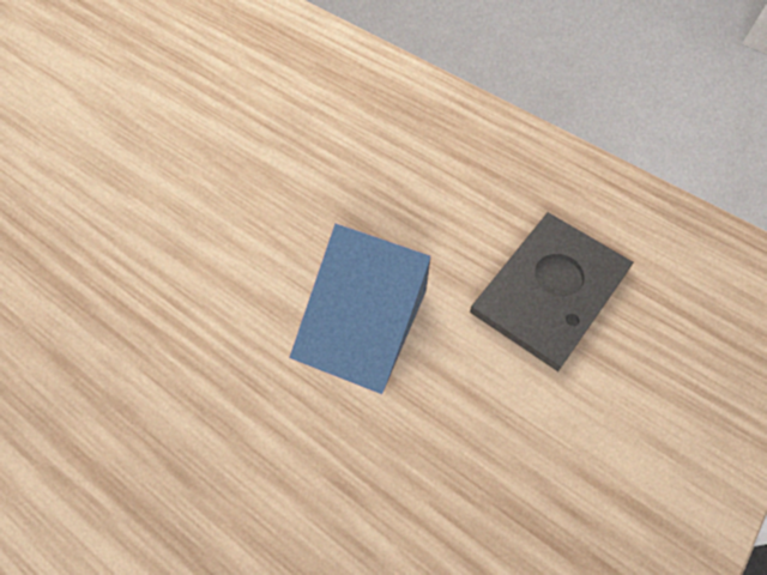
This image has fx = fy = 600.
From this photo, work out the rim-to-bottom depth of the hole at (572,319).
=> Approx. 0.2 inches.
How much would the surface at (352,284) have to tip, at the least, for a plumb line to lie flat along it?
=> Approx. 60 degrees.
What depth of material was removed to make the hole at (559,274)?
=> Approx. 0.2 inches.
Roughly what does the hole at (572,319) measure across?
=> Approx. 0.4 inches.
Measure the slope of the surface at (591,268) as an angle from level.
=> Approx. 0 degrees.
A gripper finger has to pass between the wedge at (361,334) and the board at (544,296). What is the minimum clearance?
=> Approx. 1.4 inches.
